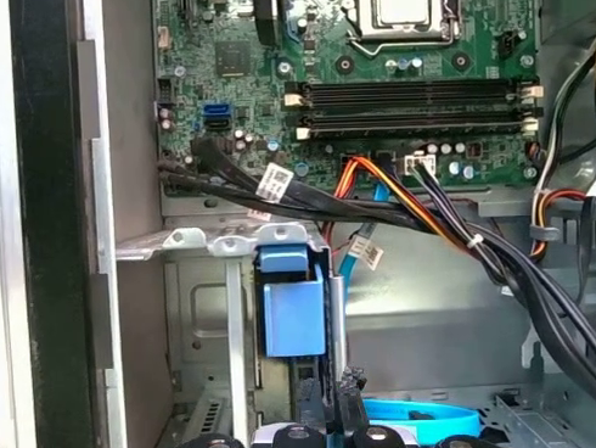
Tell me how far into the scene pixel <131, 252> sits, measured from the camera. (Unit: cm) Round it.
approx. 18 centimetres
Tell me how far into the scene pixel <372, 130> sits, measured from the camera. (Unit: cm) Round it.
approx. 29 centimetres
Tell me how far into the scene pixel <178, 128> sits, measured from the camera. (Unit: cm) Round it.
approx. 30 centimetres
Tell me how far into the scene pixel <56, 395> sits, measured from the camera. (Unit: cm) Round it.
approx. 15 centimetres
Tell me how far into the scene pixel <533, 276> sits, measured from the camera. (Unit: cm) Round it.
approx. 24 centimetres
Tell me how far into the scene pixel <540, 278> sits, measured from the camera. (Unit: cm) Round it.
approx. 25 centimetres
